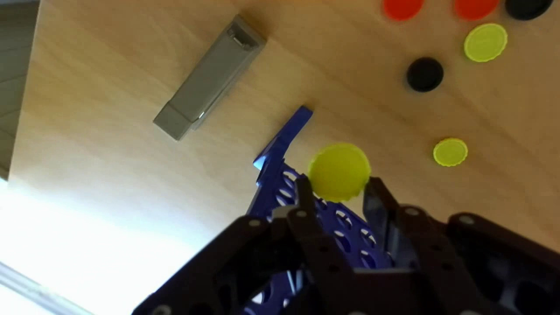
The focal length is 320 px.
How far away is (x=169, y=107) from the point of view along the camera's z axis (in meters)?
0.337

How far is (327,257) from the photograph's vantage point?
0.093 m

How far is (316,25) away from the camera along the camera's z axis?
30.4cm

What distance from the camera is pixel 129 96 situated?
1.305 feet

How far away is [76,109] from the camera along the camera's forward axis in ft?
1.404

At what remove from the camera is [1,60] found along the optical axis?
82.3cm

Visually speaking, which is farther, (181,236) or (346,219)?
(181,236)

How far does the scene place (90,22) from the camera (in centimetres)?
35.7

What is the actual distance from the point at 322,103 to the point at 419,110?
0.097 meters

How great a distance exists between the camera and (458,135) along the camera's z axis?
0.328m

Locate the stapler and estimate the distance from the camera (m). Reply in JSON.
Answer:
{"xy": [210, 79], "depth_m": 0.318}

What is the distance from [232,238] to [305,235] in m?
0.025

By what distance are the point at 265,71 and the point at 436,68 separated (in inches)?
6.53

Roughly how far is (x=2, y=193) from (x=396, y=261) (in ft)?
2.318

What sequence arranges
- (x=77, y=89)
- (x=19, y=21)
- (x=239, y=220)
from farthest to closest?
1. (x=19, y=21)
2. (x=77, y=89)
3. (x=239, y=220)

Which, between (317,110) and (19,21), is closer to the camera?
(317,110)

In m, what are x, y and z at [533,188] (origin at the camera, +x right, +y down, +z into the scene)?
(0.265, 0.030, 0.338)

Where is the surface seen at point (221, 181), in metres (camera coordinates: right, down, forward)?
(-0.083, 0.029, 0.436)
